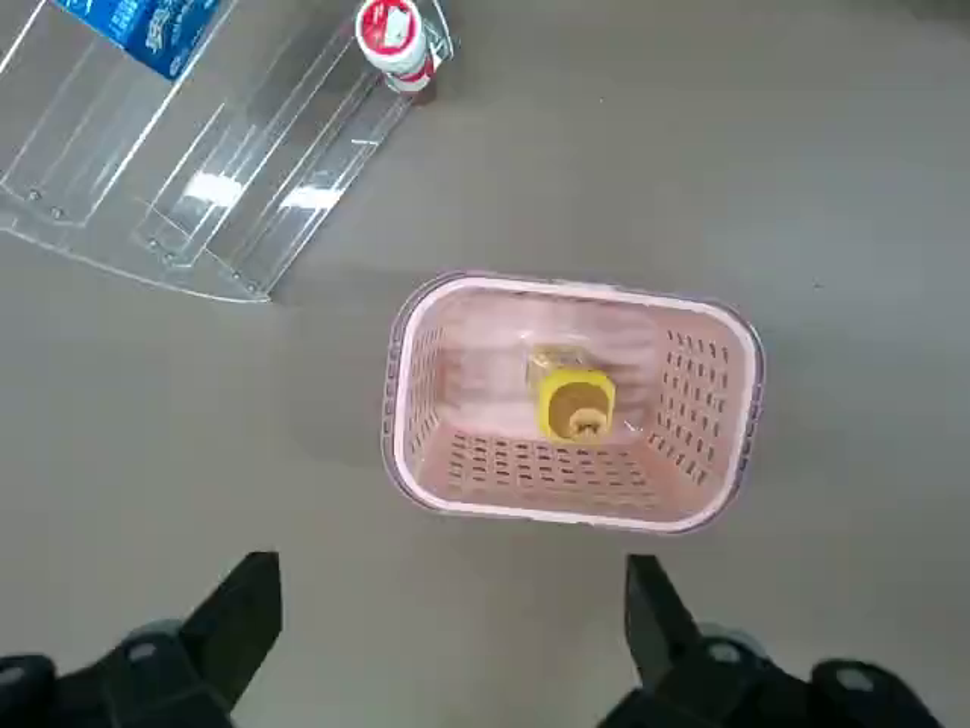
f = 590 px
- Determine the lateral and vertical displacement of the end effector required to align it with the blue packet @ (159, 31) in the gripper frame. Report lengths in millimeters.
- left 198 millimeters; up 234 millimeters
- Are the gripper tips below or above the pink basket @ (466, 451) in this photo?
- below
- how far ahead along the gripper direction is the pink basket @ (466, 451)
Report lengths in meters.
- 0.435 meters
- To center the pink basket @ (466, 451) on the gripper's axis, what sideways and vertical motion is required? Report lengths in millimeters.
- left 21 millimeters; down 85 millimeters
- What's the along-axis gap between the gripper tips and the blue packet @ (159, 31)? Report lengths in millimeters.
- 232 millimeters
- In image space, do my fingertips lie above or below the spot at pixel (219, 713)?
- above
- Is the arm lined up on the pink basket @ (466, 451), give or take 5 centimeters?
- no
